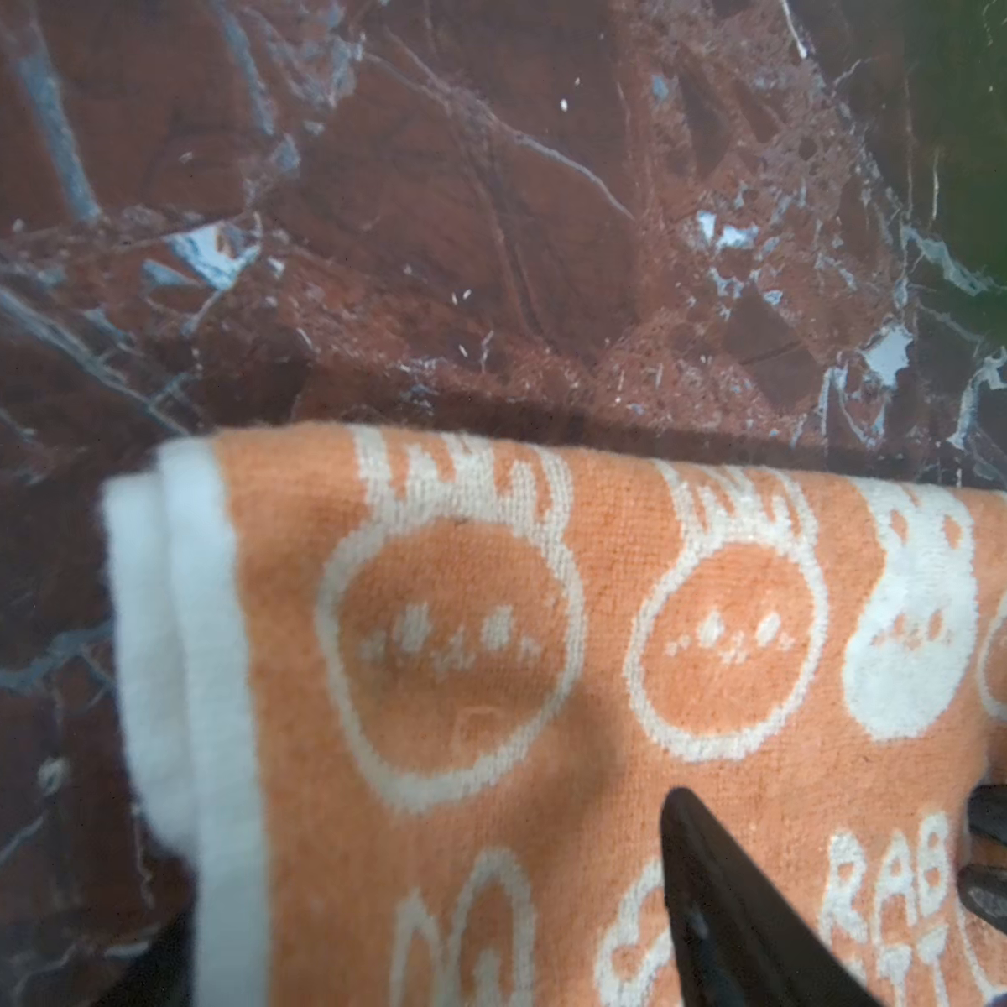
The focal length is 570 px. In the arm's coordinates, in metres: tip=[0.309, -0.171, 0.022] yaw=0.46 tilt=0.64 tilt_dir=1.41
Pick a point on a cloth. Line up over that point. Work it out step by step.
Cloth: at (441, 641)
Going straight down, the gripper lands at: (482, 828)
Error right in the picture: about -0.010 m
Error up in the picture: about 0.030 m
Picture right, in the arm's axes = (cos(yaw), sin(yaw)) = (cos(0.46), sin(0.46)) = (0.896, 0.444)
Picture up, in the arm's axes = (-sin(yaw), cos(yaw)) = (-0.444, 0.896)
Move = error right * picture right + error up * picture up = -0.010 * (0.896, 0.444) + 0.030 * (-0.444, 0.896) = (-0.022, 0.022) m
New position = tip + move = (0.309, -0.171) + (-0.022, 0.022) = (0.287, -0.149) m
Length of the move = sqrt((-0.022)^2 + 0.022^2) = 0.031 m
Lined up before moving (within 0.02 m)? 0.031 >= 0.02, so no
